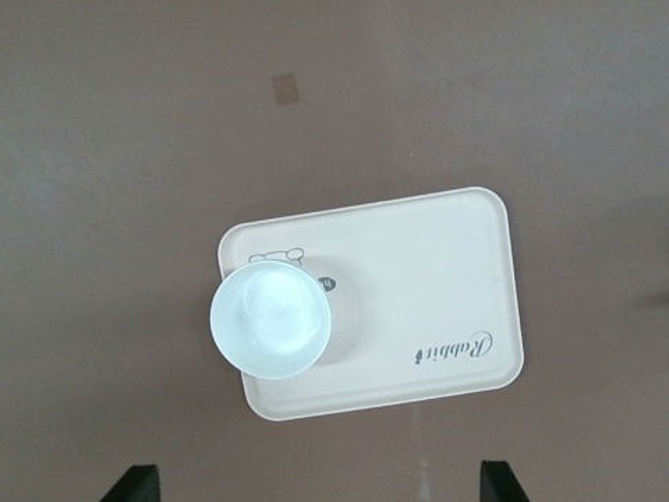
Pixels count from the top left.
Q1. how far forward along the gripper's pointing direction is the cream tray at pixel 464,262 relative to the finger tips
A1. 41.6 cm

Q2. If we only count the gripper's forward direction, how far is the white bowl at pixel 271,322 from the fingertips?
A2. 40.6 cm

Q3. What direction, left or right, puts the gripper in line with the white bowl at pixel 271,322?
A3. Left

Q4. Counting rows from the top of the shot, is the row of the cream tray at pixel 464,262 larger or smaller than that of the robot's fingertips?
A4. Smaller

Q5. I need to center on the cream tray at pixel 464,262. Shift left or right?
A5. Right

